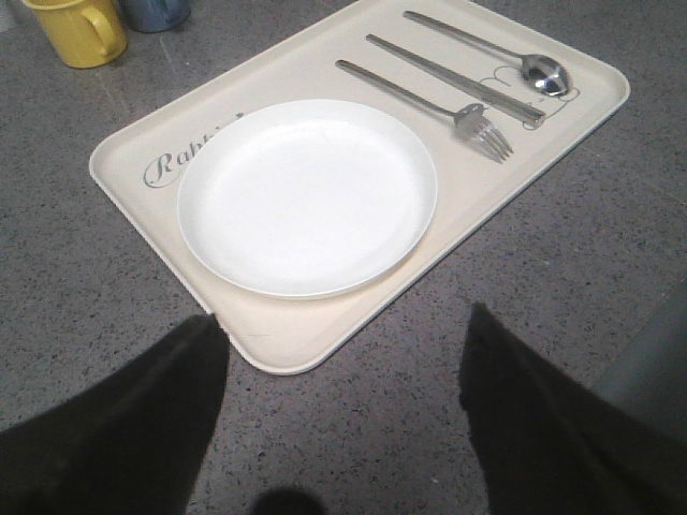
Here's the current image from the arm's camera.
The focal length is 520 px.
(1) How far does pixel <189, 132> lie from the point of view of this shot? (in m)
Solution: 0.442
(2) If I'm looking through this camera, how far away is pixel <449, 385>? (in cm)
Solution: 30.1
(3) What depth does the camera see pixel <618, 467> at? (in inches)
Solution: 2.7
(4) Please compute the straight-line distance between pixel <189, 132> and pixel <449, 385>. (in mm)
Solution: 292
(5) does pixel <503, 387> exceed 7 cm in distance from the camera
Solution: Yes
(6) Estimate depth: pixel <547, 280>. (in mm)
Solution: 338
